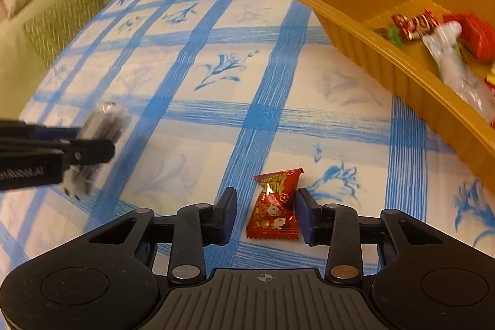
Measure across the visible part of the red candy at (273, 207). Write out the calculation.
True size ≈ 4.3 cm
Edges: (271, 239), (276, 172)
Apparent size = √((276 - 271)² + (239 - 172)²) = 67 px
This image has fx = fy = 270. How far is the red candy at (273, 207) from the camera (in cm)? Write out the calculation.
Depth = focal length · true size / apparent size = 270 · 4.3 / 67 = 17.3 cm
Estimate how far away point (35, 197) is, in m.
0.23
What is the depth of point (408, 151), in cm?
17.5
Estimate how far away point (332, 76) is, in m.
0.23
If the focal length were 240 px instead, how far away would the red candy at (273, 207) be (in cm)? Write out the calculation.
Depth = focal length · true size / apparent size = 240 · 4.3 / 67 = 15.4 cm
